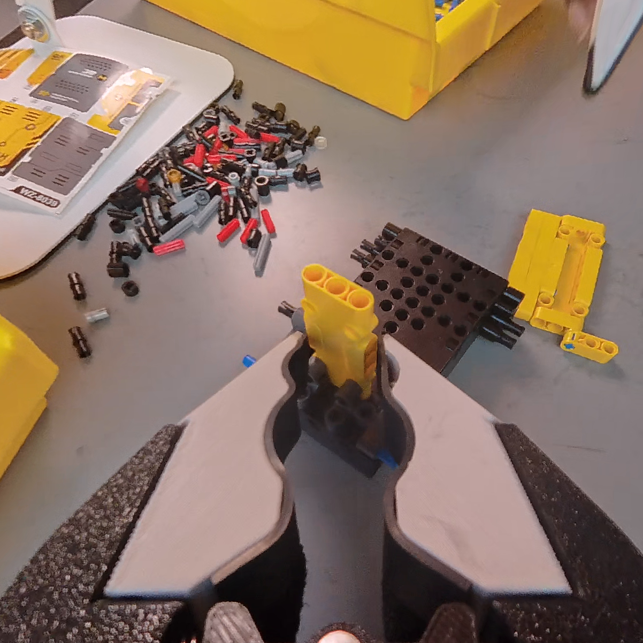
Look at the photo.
how far away is the point at <425, 52> from the camera in this shot
[A] 25.6 cm
[B] 12.7 cm
[C] 104.4 cm
[D] 51.7 cm
A

The point at <170, 194> to the point at <425, 52>, how far?
[A] 16.2 cm
[B] 29.7 cm
[C] 8.8 cm
[D] 4.8 cm
A

Guess how far the point at <275, 119> is from the lens.
[A] 18.1 cm
[B] 30.7 cm
B

Tell me the distance from the viewpoint to the point at <499, 525>.
[A] 3.6 cm
[B] 6.7 cm
B

